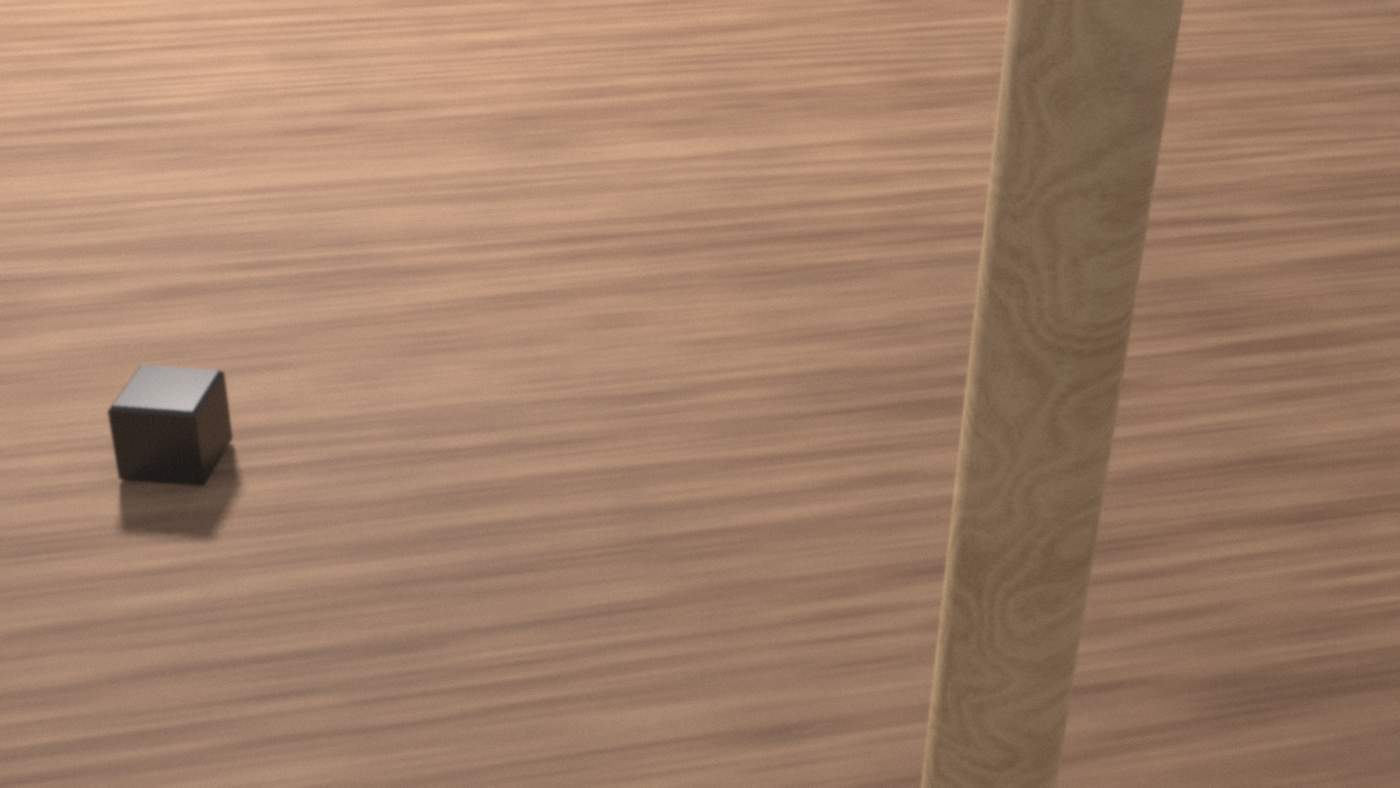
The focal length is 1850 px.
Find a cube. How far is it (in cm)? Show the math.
Location: (170, 425)
Endpoints: (109, 421), (231, 429)
Apparent span = sqrt((231 - 109)**2 + (429 - 421)**2) = 122 px
Physical span ~ 3.8 cm
Depth = focal length * physical span / apparent span = 1850 * 3.8 / 122 = 57.6 cm
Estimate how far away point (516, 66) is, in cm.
88.7
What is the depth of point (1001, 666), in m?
0.301
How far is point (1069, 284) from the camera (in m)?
0.264
